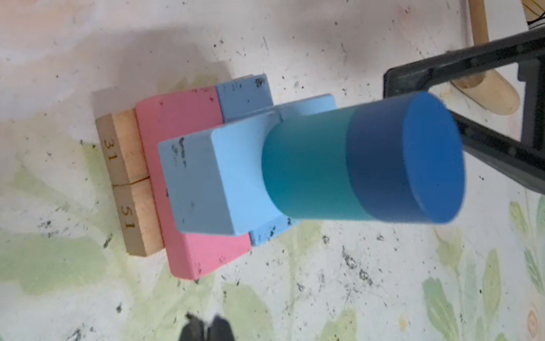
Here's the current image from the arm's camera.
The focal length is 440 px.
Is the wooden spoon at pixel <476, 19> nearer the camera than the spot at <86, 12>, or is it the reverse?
spot at <86, 12>
